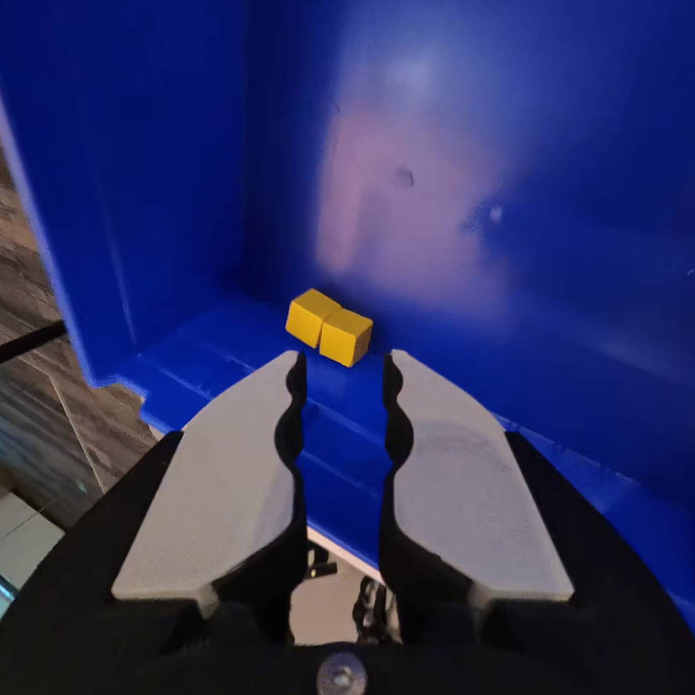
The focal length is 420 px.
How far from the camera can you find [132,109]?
0.550 ft

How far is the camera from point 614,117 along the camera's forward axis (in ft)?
0.47

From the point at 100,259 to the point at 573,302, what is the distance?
0.20 m

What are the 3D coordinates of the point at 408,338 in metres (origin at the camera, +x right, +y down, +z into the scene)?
(0.032, -0.002, 0.222)

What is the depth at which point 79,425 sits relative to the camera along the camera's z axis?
9.544 ft

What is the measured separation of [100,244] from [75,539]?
145 mm

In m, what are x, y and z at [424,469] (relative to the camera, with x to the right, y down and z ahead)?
(0.015, 0.025, 0.081)

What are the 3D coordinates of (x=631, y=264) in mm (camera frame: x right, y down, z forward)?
(105, -28, 158)

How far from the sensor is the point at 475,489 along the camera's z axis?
3.01 inches

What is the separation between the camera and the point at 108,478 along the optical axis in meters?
3.17

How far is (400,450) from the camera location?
96mm

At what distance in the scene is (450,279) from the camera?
0.20 m

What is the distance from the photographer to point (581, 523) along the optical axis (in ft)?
0.23

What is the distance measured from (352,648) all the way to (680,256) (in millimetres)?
168

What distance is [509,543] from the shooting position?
2.59 inches
